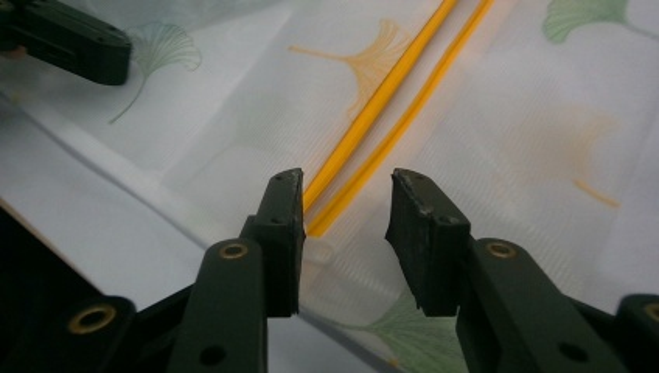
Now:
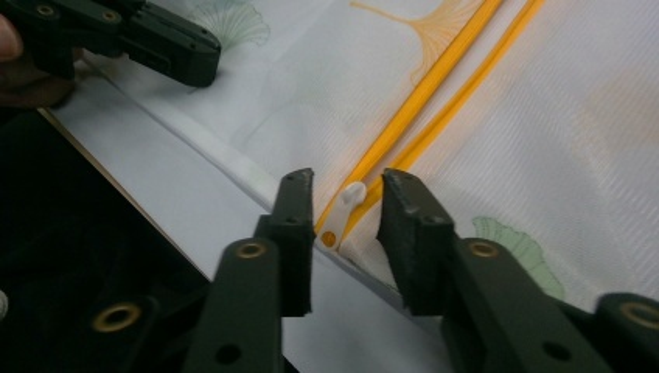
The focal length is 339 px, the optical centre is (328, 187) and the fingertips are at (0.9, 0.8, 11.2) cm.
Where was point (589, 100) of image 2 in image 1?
[502, 141]
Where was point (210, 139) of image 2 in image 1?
[141, 177]
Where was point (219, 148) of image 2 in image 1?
[154, 188]
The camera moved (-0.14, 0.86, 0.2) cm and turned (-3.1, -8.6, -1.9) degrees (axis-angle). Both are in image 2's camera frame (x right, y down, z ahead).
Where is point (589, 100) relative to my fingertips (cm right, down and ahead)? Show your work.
In image 1: (502, 141)
Lens distortion: small
With the camera's turn undone = (502, 141) rotated by (3.1, 8.6, 1.9) degrees = (576, 124)
Shift in y = 124 - 100 = 24 px
Pixels from centre = 124 - 187 = -63 px
Depth = (focal length · move down - pixels from centre · move ahead) / shift = (339 · 0.86 - (-63) · 0.2) / 24 = (291.54 - (-12.6)) / 24 = 304.14 / 24 = 12.7 cm
Right of the camera = (x - centre x) · depth / focal length = (589 - 328) · 12.7 / 339 = 9.8 cm
Down from the camera = (y - centre y) · depth / focal length = (100 - 187) · 12.7 / 339 = -3.3 cm
From the fingertips = (right, down, depth) - fingertips = (9.8, -3.3, 12.7) - (0.9, 0.8, 11.2) = (8.9, -4.1, 1.5) cm
Would closing now pinch that exact spot? no
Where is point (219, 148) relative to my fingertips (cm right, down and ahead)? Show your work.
In image 1: (154, 188)
Lens distortion: small
With the camera's turn undone = (154, 188) rotated by (3.1, 8.6, 1.9) degrees = (214, 165)
Shift in y = 165 - 148 = 17 px
Pixels from centre = 165 - 187 = -22 px
Depth = (focal length · move down - pixels from centre · move ahead) / shift = (339 · 0.86 - (-22) · 0.2) / 17 = (291.54 - (-4.4)) / 17 = 295.94 / 17 = 17.4 cm
Right of the camera = (x - centre x) · depth / focal length = (219 - 328) · 17.4 / 339 = -5.6 cm
Down from the camera = (y - centre y) · depth / focal length = (148 - 187) · 17.4 / 339 = -2.0 cm
From the fingertips = (right, down, depth) - fingertips = (-5.6, -2.0, 17.4) - (0.9, 0.8, 11.2) = (-6.5, -2.8, 6.2) cm
Would closing now pinch that exact spot? no
